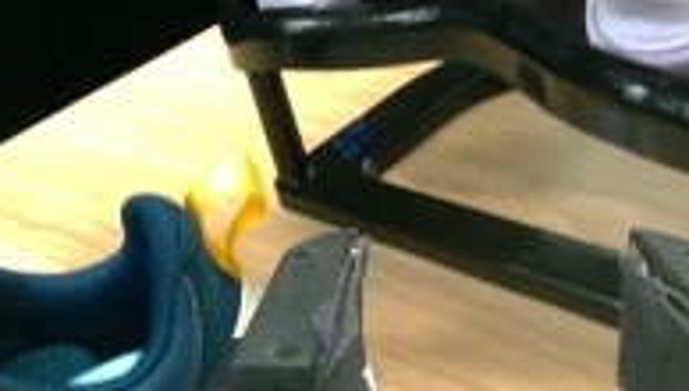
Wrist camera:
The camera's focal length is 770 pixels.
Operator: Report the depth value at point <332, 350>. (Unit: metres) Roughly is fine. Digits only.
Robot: 0.08
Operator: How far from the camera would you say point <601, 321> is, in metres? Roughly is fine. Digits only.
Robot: 0.28
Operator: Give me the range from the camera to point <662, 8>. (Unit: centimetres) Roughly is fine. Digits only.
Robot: 21
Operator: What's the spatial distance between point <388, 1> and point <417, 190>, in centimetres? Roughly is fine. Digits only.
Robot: 10
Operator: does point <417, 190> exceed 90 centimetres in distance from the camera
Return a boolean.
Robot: false
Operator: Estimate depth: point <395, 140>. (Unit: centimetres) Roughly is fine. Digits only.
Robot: 41
